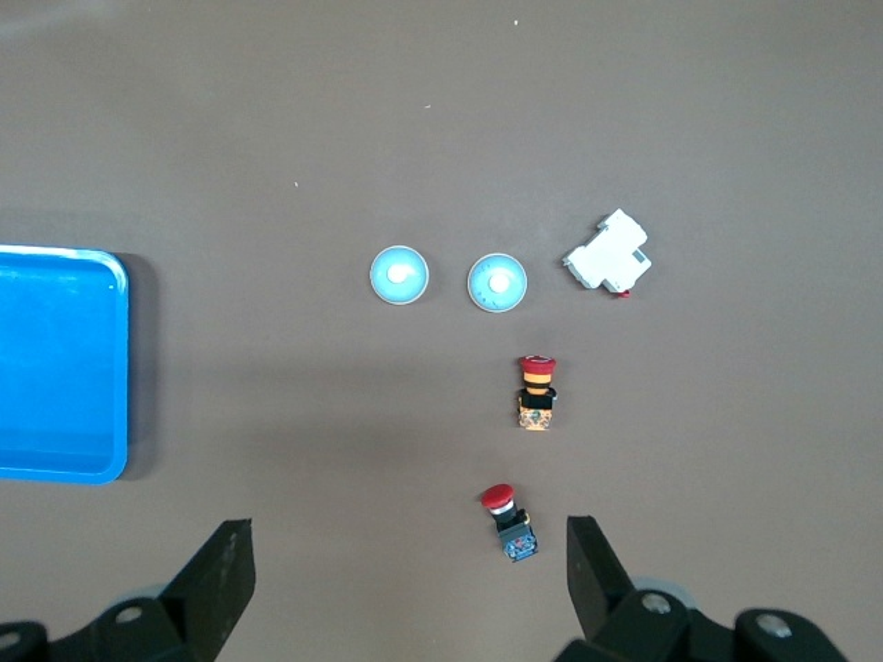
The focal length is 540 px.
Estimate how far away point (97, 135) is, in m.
0.593
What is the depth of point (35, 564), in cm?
64.0
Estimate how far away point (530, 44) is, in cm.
56.6
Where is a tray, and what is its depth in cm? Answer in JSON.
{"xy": [62, 295], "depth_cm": 60.5}
